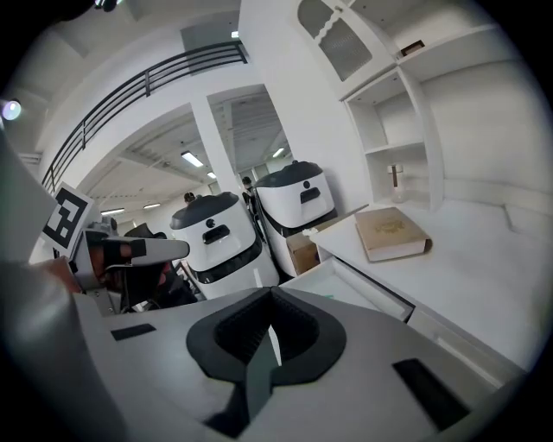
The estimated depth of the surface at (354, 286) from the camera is 40.3 cm.
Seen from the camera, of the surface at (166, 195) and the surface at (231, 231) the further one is the surface at (166, 195).
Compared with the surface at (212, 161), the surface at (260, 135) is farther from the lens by 196.4 cm.
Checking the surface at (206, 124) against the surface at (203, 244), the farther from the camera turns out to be the surface at (206, 124).
